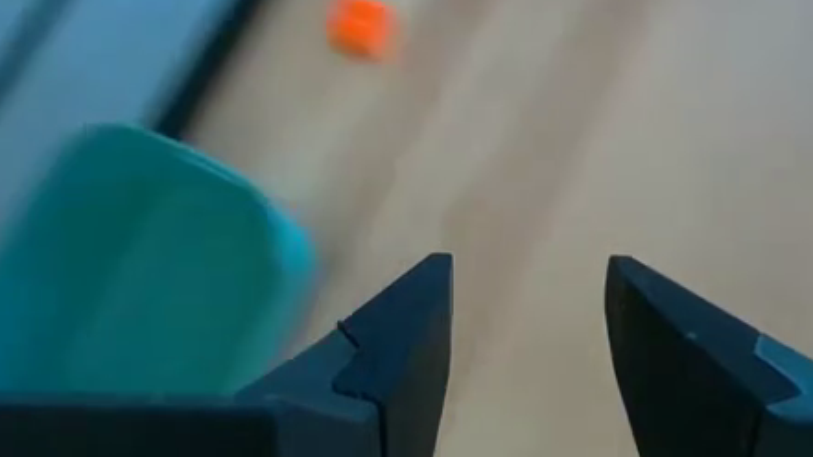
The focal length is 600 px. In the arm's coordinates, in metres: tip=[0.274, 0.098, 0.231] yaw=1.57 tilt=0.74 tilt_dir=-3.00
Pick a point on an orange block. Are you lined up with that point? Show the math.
Orange block: at (358, 23)
Spot straight below the gripper: (551, 377)
Error right in the image ≈ -0.114 m
Error up in the image ≈ 0.216 m
Image right, in the arm's axes = (cos(yaw), sin(yaw)) = (cos(1.57), sin(1.57)) = (0.001, 1.000)
Image up, in the arm's axes = (-sin(yaw), cos(yaw)) = (-1.000, 0.001)
Move = error right × image right + error up × image up = -0.114 × (0.001, 1.000) + 0.216 × (-1.000, 0.001) = (-0.216, -0.114) m
New position = tip + move = (0.274, 0.098) + (-0.216, -0.114) = (0.058, -0.016) m
Length of the move = √((-0.216)² + (-0.114)²) = 0.244 m
Lined up (within 0.02 m)? 0.244 ≥ 0.02, so no
